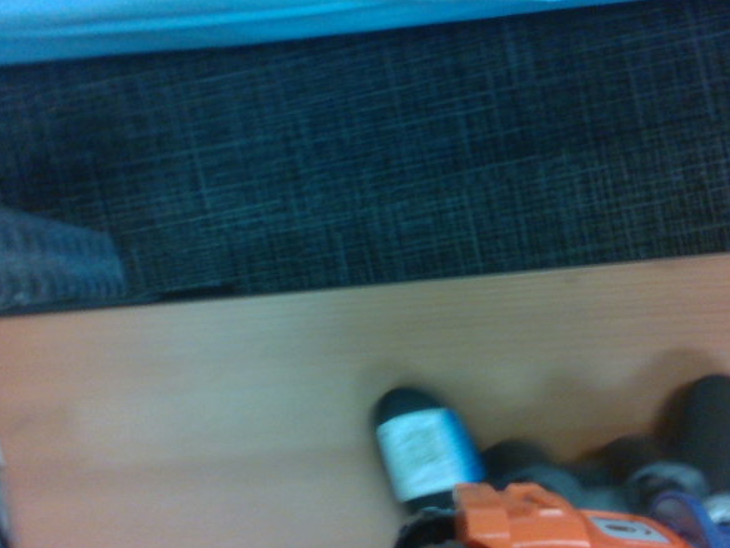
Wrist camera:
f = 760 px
Question: The spot at pixel <294, 207> is how far from the spot at pixel <509, 115>? Give it in millimetres. Just the number.
Answer: 215

Question: What is the depth value of the spot at pixel <353, 64>? Give it in millimetres. Just the number.
Answer: 698

Question: For this image, determine the depth of the spot at pixel <684, 175>. Give it in millimetres. Just the number.
Answer: 699

Question: distance from camera to the spot at pixel <509, 115>? Give it in millimetres. Just the number.
Answer: 696

